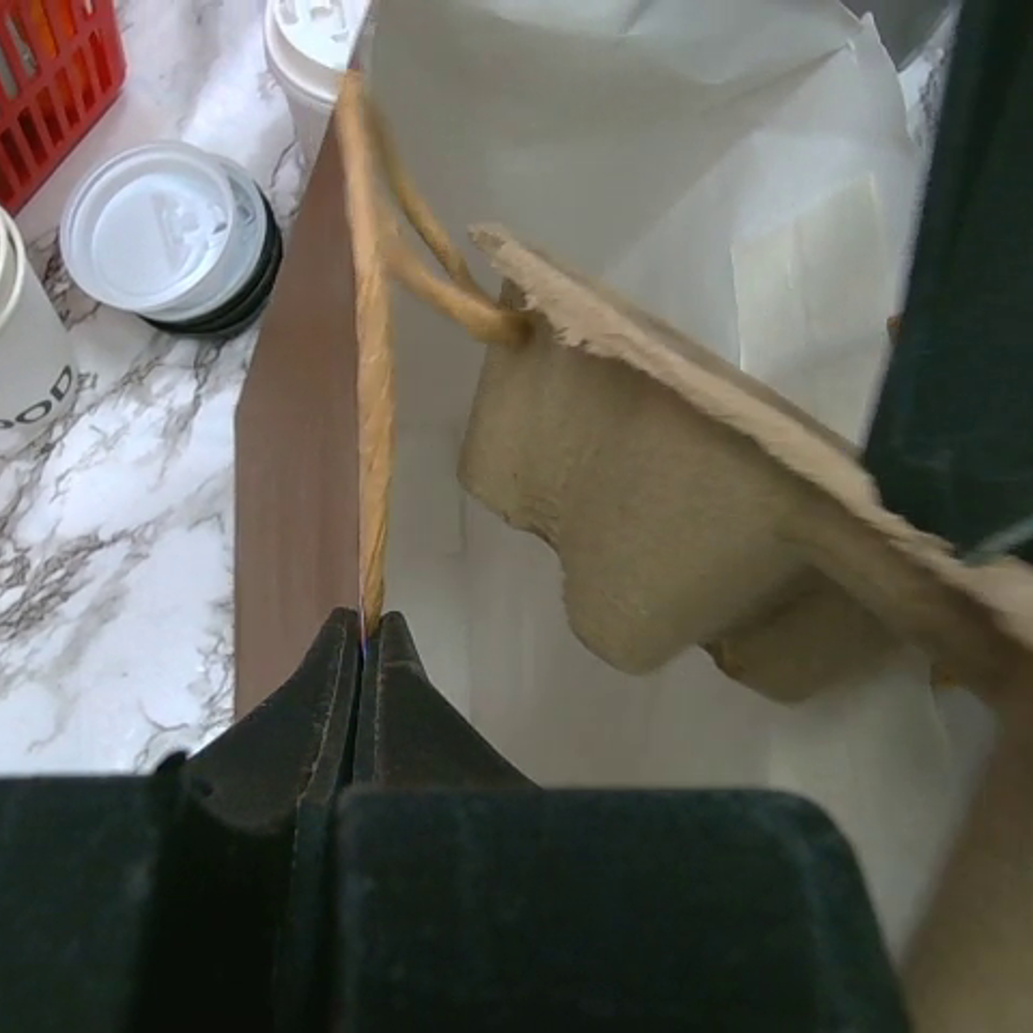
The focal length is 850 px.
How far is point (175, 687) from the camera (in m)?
0.418
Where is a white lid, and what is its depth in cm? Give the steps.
Location: (166, 216)
Endpoints: (109, 304), (188, 144)
Span in the image = √((188 - 109)² + (304 - 144)²) = 178 px
Real span ≈ 9.4 cm
Depth = focal length · real span / span in the image = 850 · 9.4 / 178 = 44.9 cm
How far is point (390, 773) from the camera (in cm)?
7.9
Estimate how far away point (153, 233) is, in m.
0.431
